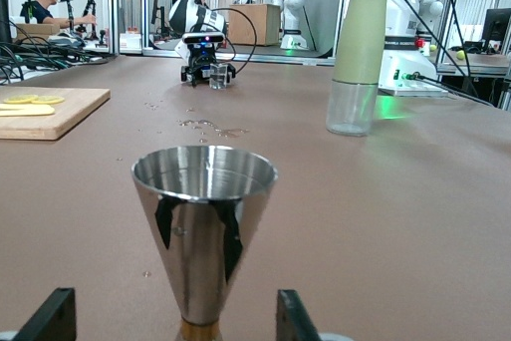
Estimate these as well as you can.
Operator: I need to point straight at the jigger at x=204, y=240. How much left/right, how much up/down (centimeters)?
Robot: 1.1 centimetres to the right / 4.2 centimetres up
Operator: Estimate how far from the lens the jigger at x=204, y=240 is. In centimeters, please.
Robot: ~10.9 centimetres
